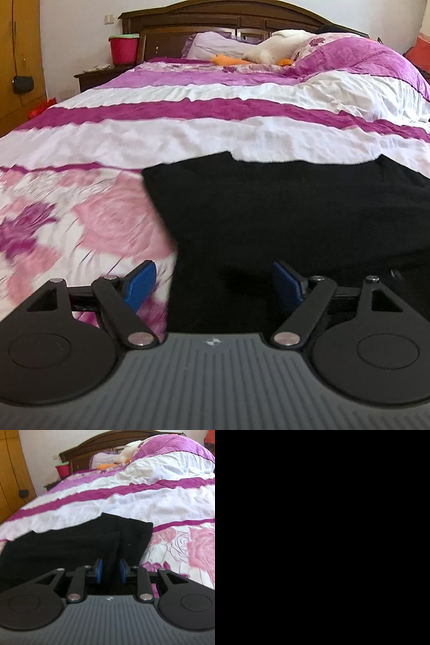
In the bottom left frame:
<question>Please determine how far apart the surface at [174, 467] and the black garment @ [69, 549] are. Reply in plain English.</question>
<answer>The vector from the surface at [174, 467] to the black garment @ [69, 549] has a length of 65.3 centimeters.</answer>
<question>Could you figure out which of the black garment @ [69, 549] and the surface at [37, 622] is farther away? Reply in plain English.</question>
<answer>Comparing the surface at [37, 622] and the black garment @ [69, 549], the more distant object is the black garment @ [69, 549].</answer>
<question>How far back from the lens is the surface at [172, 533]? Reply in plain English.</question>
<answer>The distance from the camera to the surface at [172, 533] is 20.1 centimeters.</answer>
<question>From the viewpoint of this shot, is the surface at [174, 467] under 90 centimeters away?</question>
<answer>yes</answer>
